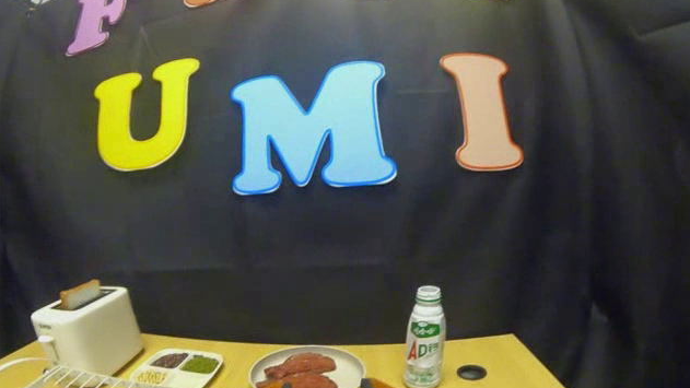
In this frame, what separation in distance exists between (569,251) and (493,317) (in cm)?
24.6

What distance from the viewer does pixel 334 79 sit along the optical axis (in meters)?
0.708

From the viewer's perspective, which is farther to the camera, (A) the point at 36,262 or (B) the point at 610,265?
(A) the point at 36,262

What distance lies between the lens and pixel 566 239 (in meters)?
0.690

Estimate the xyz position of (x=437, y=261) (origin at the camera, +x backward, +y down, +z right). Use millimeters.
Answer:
(-689, 151, 188)

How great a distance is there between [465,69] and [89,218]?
94.8cm

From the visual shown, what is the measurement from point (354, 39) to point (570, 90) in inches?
19.80

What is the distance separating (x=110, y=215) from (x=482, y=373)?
34.19 inches

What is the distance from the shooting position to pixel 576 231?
689 mm

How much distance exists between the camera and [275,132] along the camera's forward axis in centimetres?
71.2

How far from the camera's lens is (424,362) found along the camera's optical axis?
457mm

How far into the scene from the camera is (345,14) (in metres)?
0.720

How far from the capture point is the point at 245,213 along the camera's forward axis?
0.711 meters

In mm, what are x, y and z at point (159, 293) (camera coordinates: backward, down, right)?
(-706, 248, -423)

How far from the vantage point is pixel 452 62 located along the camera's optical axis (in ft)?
2.287

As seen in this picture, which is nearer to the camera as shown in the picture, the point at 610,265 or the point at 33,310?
the point at 610,265

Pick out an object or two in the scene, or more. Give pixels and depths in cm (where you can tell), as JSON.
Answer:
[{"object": "green label", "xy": [425, 341], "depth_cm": 45.7}, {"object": "round grey plate", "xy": [351, 377]}, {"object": "white toaster", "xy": [86, 328], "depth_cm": 44.0}]
